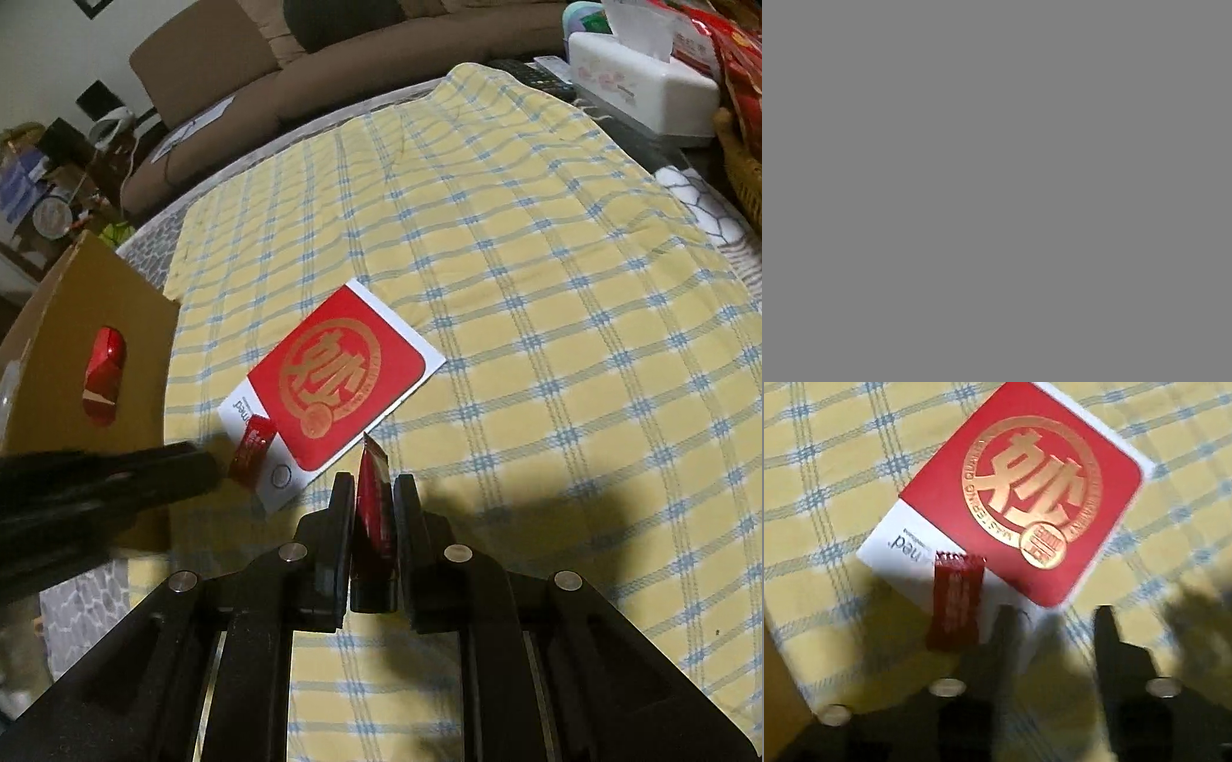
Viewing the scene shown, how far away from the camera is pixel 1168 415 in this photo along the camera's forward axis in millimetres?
212

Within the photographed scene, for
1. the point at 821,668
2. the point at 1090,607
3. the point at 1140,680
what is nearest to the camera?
the point at 1140,680

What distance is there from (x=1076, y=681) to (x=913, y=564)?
0.323 feet

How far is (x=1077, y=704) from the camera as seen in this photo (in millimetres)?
180

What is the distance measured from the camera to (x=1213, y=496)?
208mm

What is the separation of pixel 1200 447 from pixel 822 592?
24.2cm

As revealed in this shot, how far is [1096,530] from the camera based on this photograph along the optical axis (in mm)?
194

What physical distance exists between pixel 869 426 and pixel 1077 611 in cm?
14.8

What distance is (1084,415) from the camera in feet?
0.67

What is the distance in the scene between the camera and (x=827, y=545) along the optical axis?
0.577ft

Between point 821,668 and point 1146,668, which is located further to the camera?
point 821,668

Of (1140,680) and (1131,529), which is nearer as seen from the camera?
(1140,680)

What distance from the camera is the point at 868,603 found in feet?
0.57

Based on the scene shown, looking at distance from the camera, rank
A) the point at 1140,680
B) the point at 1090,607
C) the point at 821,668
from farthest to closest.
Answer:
the point at 1090,607, the point at 821,668, the point at 1140,680

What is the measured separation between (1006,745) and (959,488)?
0.13m

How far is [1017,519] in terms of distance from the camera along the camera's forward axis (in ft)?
0.62

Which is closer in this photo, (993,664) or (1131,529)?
(993,664)

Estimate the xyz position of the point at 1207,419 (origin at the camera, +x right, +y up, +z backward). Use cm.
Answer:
(14.4, 10.5, -21.6)

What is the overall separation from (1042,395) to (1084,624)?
13.3 centimetres

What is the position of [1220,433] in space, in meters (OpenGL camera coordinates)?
(0.155, 0.095, -0.217)

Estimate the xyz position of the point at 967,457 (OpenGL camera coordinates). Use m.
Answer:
(-0.017, 0.059, -0.190)

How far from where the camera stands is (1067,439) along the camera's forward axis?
19.9 centimetres

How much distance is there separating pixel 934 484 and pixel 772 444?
100 millimetres
